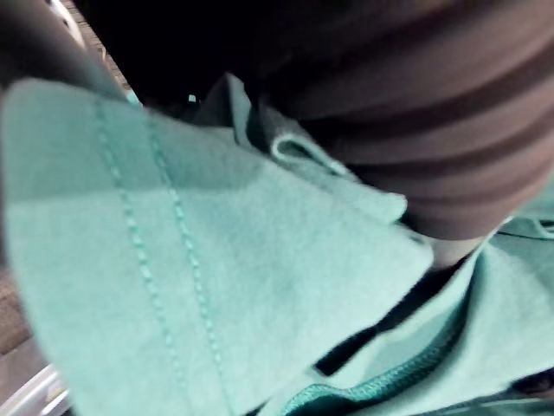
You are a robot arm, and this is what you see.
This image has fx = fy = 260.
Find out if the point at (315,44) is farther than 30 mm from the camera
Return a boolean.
true

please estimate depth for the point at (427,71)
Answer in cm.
5

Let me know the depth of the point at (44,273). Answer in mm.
50

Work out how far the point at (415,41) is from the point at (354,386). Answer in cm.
9

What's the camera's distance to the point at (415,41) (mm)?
51

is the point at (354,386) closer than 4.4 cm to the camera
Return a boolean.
false

